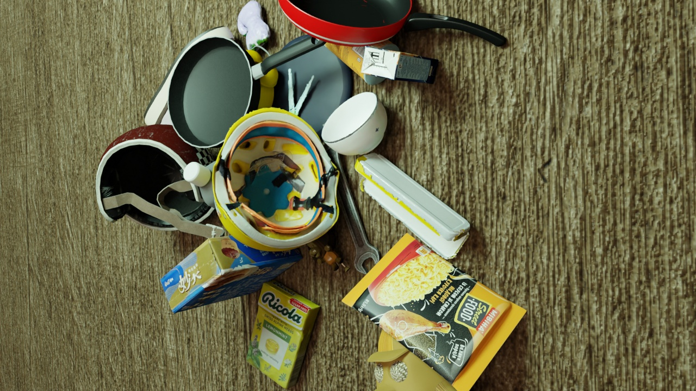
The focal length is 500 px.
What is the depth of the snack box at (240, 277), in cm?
91.3
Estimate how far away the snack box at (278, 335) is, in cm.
96.3
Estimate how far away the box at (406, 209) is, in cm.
78.7
